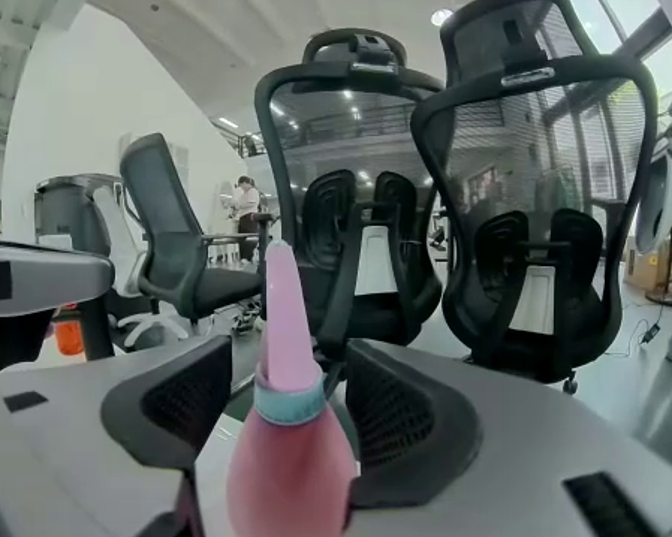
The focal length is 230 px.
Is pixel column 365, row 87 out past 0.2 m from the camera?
yes
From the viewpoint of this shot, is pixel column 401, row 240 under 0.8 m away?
yes
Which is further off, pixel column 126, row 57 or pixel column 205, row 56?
pixel column 205, row 56
